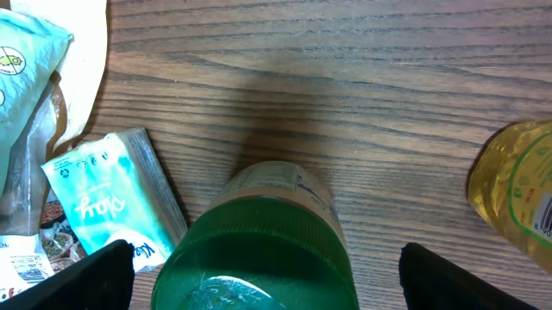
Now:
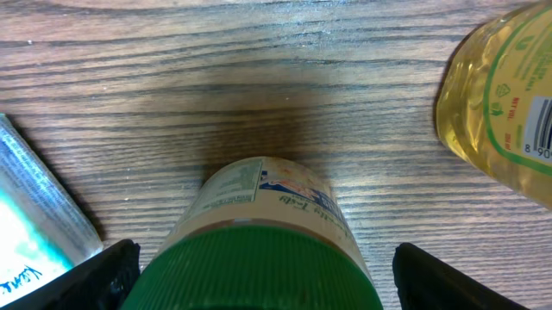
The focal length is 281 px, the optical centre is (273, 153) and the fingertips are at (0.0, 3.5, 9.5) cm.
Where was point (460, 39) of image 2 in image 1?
[495, 130]
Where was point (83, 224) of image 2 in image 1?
[181, 219]
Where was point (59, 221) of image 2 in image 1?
[169, 214]
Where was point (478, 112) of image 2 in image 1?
[503, 186]
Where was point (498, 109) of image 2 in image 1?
[519, 193]
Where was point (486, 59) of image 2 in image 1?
[516, 149]
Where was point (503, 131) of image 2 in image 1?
[520, 209]
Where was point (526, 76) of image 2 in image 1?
[541, 175]
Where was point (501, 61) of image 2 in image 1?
[525, 158]
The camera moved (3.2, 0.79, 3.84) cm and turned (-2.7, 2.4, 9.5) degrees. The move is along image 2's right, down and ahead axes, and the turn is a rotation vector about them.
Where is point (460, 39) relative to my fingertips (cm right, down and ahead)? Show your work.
In image 1: (495, 130)
Lens distortion: small
Without the rotation = (495, 130) rotated by (2.7, -2.4, -9.5) degrees = (470, 83)
Parallax in y = 83 - 39 = 44 px
Pixels from centre = 83 - 153 = -70 px
Depth = (focal length * move down - pixels from centre * move ahead) / parallax = (281 * 0.79 - (-70) * 3.84) / 44 = (221.99 - (-268.8)) / 44 = 490.79 / 44 = 11.2 cm
Right of the camera = (x - centre x) * depth / focal length = (460 - 273) * 11.2 / 281 = 7.5 cm
Down from the camera = (y - centre y) * depth / focal length = (39 - 153) * 11.2 / 281 = -4.5 cm
From the fingertips = (right, down, depth) - fingertips = (7.5, -4.5, 11.2) - (0.0, 3.5, 9.5) = (7.5, -8.0, 1.7) cm
Between the fingers? no
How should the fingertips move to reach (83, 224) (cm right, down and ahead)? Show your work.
In image 1: (181, 219)
Lens distortion: small
Without the rotation = (181, 219) rotated by (2.7, -2.4, -9.5) degrees = (180, 221)
Parallax in x = 180 - 83 = 97 px
Pixels from centre = 180 - 273 = -93 px
Depth = (focal length * move right - pixels from centre * move ahead) / parallax = (281 * 3.2 - (-93) * 3.84) / 97 = (899.2 - (-357.12)) / 97 = 1256.32 / 97 = 13.0 cm
Right of the camera = (x - centre x) * depth / focal length = (83 - 273) * 13.0 / 281 = -8.8 cm
Down from the camera = (y - centre y) * depth / focal length = (224 - 153) * 13.0 / 281 = 3.3 cm
From the fingertips = (right, down, depth) - fingertips = (-8.8, 3.3, 13.0) - (0.0, 3.5, 9.5) = (-8.8, -0.2, 3.5) cm
Between the fingers? no
